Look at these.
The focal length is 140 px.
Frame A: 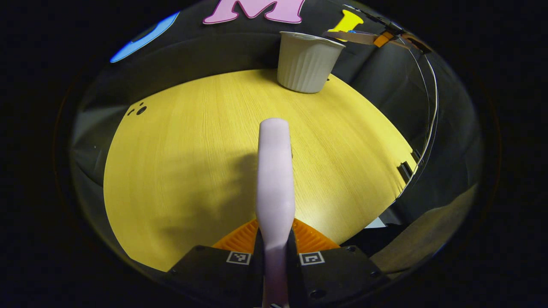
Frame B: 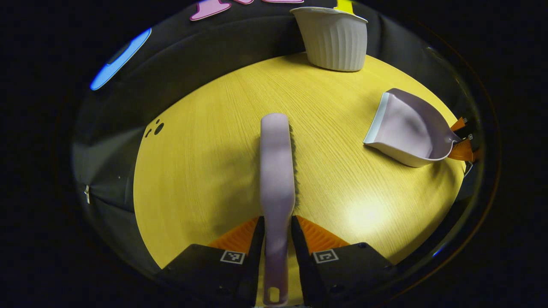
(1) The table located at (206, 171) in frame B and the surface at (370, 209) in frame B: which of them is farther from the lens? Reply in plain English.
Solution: It would be the table located at (206, 171) in frame B.
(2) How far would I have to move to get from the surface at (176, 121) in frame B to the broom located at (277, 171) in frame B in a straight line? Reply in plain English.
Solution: Just about 344mm.
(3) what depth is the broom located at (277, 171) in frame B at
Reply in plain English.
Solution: Close to 131mm.
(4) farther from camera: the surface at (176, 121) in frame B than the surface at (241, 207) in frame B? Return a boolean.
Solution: true
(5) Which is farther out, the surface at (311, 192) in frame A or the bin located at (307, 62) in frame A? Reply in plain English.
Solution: My answer is the bin located at (307, 62) in frame A.
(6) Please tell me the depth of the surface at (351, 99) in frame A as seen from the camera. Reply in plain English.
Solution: Roughly 424mm.
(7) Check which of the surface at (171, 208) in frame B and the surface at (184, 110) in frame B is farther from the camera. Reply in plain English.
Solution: The surface at (184, 110) in frame B is more distant.
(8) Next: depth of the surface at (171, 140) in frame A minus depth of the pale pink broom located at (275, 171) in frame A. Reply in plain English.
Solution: by 128mm
